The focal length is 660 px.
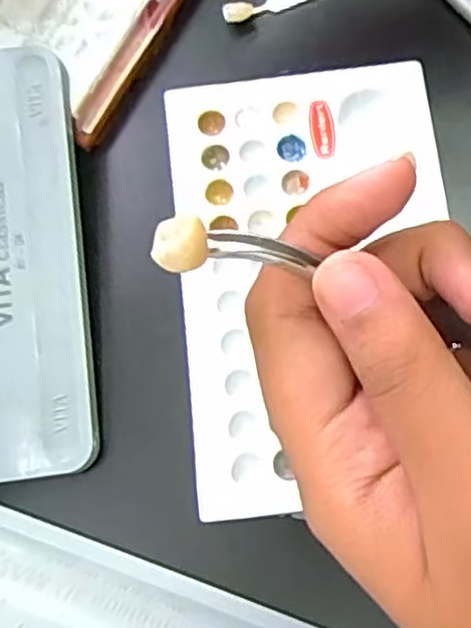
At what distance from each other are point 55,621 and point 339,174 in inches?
6.54

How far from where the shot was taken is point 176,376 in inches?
9.95

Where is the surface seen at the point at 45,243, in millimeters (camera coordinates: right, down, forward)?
(-61, -23, 239)

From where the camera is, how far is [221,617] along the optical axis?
7.61 inches

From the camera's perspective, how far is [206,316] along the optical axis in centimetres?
22.3

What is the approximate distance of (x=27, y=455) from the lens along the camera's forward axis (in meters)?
0.223

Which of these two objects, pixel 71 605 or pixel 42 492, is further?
pixel 42 492

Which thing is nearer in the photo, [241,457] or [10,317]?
[241,457]

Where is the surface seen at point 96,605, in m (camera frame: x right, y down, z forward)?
(-0.038, 0.083, 0.192)

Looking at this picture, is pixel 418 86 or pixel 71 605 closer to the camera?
pixel 71 605

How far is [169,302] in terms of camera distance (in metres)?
0.260

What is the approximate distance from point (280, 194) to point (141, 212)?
0.199 ft

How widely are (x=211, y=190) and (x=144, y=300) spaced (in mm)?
50

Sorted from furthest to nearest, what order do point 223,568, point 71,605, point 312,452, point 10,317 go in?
1. point 10,317
2. point 223,568
3. point 71,605
4. point 312,452

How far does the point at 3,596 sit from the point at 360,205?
5.81 inches

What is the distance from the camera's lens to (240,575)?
0.210 m

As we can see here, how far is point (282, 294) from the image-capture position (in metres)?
0.131

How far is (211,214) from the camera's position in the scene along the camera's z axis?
0.234 meters

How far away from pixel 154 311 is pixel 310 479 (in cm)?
14.4

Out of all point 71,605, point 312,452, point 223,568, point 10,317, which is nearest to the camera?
point 312,452

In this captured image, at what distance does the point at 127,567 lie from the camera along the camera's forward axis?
208 mm

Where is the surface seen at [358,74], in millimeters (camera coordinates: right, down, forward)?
(45, -85, 239)
